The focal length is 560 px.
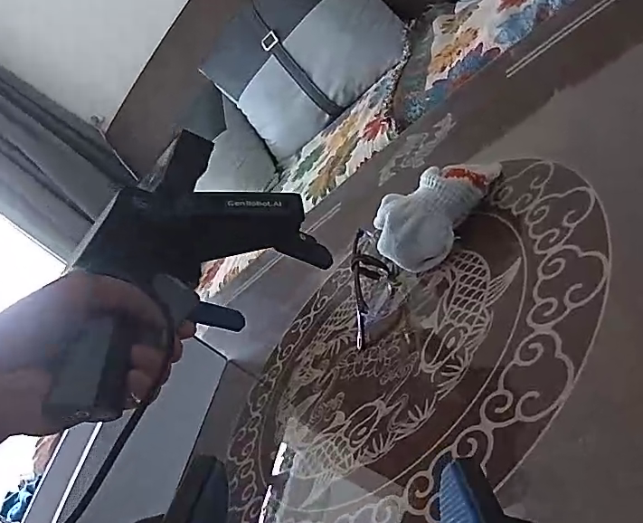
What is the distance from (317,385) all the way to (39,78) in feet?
6.89

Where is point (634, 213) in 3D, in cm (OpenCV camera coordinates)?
(15.7, -2.8, 24.9)

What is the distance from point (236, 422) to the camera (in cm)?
49.9

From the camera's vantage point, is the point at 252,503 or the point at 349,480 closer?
the point at 349,480

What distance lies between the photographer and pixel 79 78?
192.8cm

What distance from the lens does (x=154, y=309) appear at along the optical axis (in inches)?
12.20

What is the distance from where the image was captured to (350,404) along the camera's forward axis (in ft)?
1.17

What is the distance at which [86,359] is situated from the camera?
275mm

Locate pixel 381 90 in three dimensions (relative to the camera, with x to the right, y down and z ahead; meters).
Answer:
(0.135, -0.398, 1.240)

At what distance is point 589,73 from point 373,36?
1.02m

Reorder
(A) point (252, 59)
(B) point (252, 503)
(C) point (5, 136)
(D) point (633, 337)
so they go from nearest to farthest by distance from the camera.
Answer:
(D) point (633, 337) < (B) point (252, 503) < (A) point (252, 59) < (C) point (5, 136)

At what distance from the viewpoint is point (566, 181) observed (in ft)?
1.04

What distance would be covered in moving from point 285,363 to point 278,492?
0.15 metres

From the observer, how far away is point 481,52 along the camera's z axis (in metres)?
0.84

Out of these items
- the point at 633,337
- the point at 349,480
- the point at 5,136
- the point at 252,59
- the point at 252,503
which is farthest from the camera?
the point at 5,136

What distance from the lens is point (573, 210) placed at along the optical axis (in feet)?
0.96

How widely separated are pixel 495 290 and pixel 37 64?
7.174ft

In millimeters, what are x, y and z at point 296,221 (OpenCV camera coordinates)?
(-16, -26, 355)

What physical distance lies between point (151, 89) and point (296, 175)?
30.55 inches

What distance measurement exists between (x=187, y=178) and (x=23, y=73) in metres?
2.10

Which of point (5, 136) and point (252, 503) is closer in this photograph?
point (252, 503)

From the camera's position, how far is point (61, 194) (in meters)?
1.99

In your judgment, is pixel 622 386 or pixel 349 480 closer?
pixel 622 386
